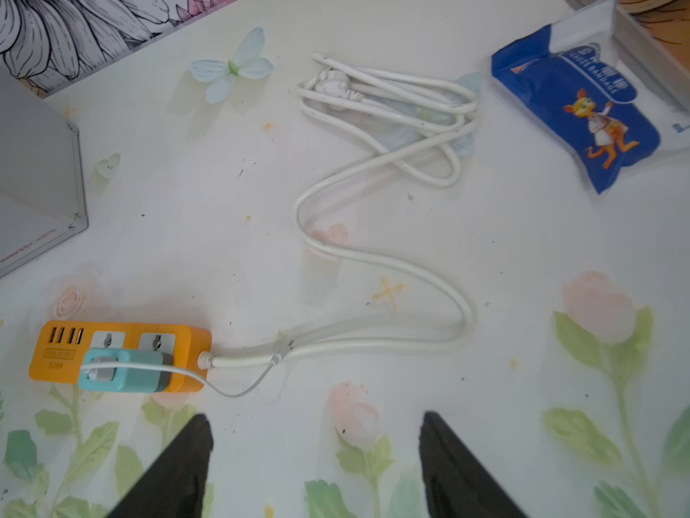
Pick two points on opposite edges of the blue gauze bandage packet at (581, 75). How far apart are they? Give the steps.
Actual size ~ 13.2 cm
Endpoints: (545, 27), (645, 160)
Apparent size = sqrt((645 - 545)**2 + (160 - 27)**2) = 166 px
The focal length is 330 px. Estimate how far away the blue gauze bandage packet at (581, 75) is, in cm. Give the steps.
Depth = focal length * actual size / apparent size = 330 * 13.2 / 166 = 26.2 cm
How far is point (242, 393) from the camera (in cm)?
26.5
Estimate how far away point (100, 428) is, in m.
0.28
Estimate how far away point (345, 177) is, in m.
0.31
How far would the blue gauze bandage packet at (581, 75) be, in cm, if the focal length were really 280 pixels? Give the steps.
Depth = focal length * actual size / apparent size = 280 * 13.2 / 166 = 22.3 cm
